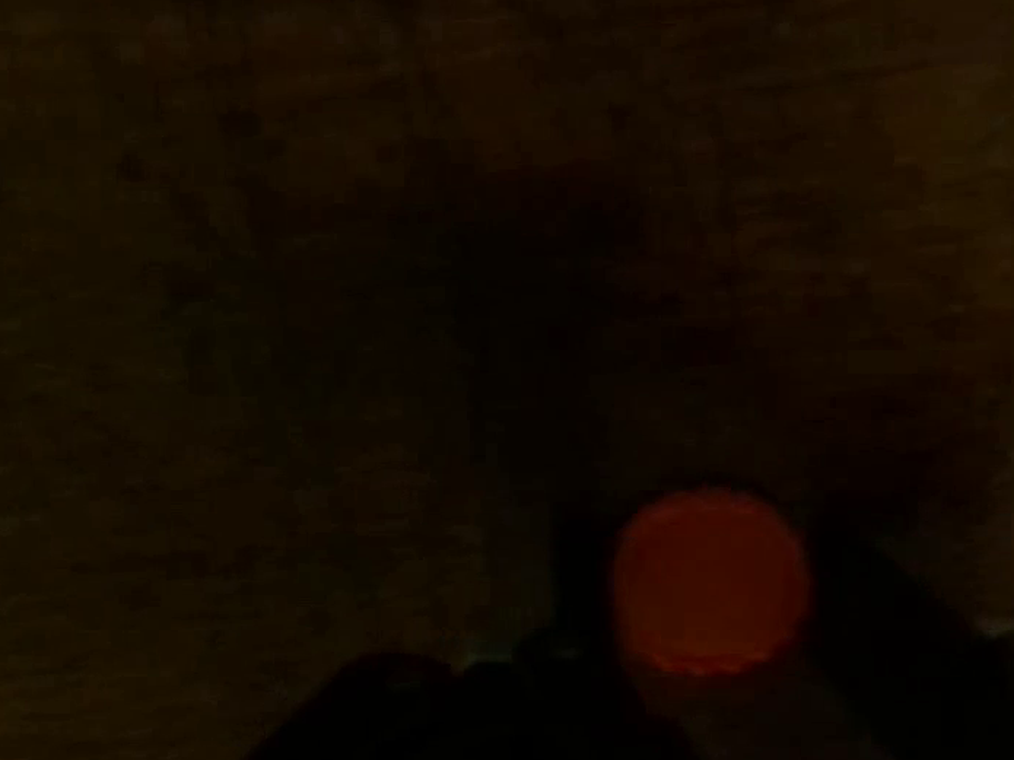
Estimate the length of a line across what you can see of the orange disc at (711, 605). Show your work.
Physical size ≈ 2.8 cm
Endpoints: (711, 489), (711, 673)
Apparent size = 673 - 489 = 184 px
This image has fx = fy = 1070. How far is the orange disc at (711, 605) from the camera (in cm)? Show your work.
Depth = focal length × physical size / apparent size = 1070 × 2.8 / 184 = 16.3 cm
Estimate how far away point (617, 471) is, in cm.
16.0
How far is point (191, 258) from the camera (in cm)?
14.8
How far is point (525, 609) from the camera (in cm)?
17.3
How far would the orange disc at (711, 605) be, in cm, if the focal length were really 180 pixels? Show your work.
Depth = focal length × physical size / apparent size = 180 × 2.8 / 184 = 2.7 cm
